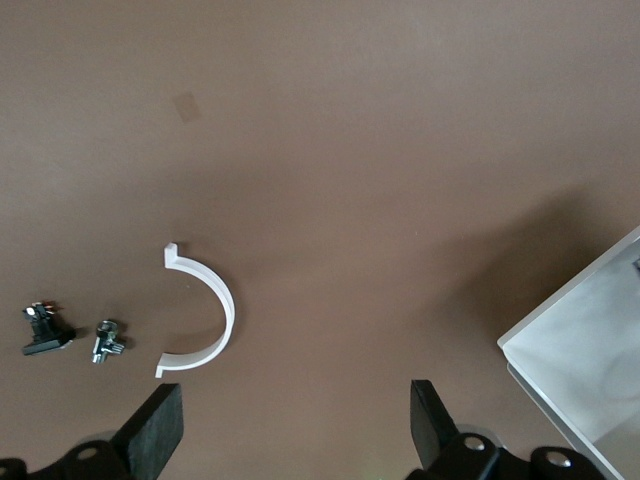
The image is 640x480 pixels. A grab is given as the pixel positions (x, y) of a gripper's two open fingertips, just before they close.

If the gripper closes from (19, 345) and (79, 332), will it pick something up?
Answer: Yes

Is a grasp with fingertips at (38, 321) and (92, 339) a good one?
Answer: No

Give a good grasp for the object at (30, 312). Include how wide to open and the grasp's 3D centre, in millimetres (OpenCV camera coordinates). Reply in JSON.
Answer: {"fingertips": [[25, 297], [56, 352]], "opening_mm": 87, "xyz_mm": [-372, 107, 507]}

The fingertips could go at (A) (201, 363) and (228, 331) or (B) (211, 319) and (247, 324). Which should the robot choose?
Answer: B

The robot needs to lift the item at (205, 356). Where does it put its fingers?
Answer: [[218, 321], [240, 324]]

